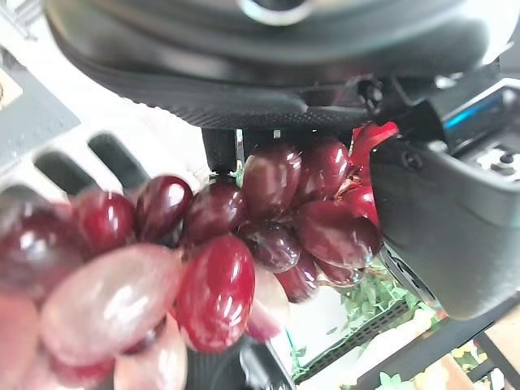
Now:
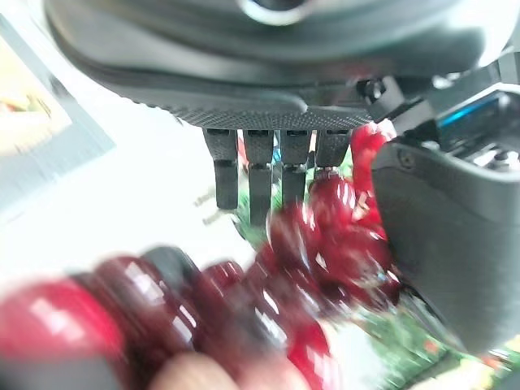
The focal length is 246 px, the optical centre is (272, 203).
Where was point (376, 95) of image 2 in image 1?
on the gripper
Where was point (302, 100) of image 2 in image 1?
on the gripper
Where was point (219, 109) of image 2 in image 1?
on the gripper
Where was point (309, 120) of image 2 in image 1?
on the gripper
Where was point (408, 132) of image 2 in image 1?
on the gripper
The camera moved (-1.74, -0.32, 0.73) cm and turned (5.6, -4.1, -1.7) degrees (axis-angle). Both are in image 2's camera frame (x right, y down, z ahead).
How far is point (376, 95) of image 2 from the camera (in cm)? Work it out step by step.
Same point in image 1: it moves with the camera, so can't triangulate
Estimated depth ≈ 5.8 cm
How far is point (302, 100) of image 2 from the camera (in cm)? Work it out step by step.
Same point in image 1: it moves with the camera, so can't triangulate
Estimated depth ≈ 6.3 cm
